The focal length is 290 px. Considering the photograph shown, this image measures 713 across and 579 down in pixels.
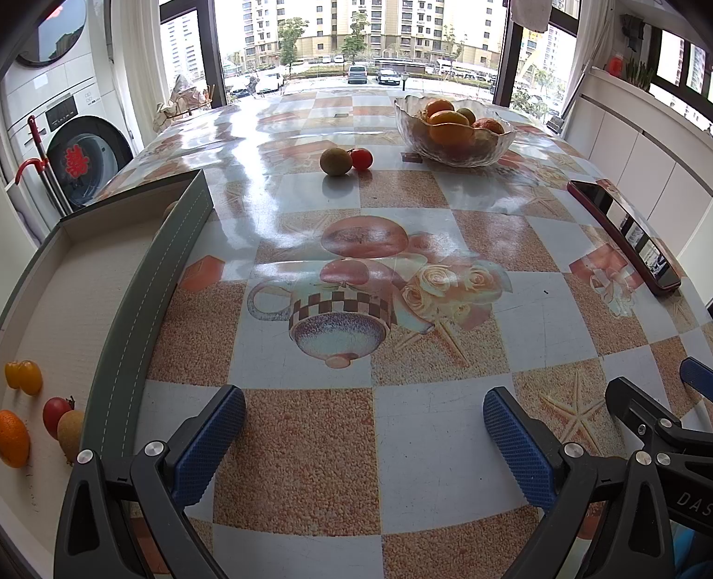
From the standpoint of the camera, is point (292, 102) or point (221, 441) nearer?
point (221, 441)

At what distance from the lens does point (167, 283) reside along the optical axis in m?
0.143

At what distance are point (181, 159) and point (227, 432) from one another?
0.359 metres

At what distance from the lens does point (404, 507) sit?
82mm

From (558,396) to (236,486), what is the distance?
0.150 m

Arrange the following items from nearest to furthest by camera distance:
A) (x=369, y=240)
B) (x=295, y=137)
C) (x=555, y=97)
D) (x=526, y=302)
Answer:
(x=526, y=302), (x=369, y=240), (x=295, y=137), (x=555, y=97)

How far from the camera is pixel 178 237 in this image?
155 mm

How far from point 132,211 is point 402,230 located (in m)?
0.235

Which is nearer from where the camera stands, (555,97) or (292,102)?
(292,102)

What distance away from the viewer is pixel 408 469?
0.304 feet

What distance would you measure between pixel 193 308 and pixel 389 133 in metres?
0.292

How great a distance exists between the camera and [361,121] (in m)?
0.343

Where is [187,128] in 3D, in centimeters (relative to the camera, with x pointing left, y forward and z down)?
(32.4, 41.7, -31.4)

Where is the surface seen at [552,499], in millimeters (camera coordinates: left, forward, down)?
(-51, 46, 53)

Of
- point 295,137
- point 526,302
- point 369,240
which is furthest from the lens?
point 295,137

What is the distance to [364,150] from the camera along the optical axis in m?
0.232

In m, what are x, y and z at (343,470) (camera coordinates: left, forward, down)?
(0.005, 0.093, 0.068)

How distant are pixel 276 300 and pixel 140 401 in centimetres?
9.2

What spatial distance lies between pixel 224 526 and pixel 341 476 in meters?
0.054

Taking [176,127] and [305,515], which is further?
[176,127]

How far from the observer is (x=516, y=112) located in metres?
0.450

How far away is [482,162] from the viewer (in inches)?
9.26

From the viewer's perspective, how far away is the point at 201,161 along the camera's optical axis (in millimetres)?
284
